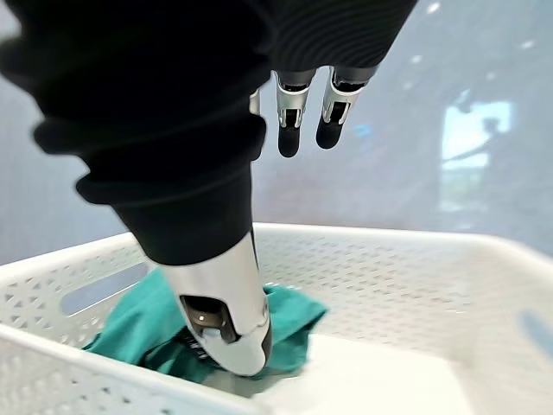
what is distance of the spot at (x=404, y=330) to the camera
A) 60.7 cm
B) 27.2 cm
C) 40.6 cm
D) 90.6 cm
B
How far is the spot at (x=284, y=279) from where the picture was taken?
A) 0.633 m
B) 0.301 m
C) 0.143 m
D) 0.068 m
B
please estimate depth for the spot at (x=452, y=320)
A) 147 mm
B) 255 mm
B
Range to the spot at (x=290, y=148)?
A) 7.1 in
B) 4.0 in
A
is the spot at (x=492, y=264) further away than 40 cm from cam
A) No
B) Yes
A
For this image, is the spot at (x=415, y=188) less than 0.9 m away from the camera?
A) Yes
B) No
A
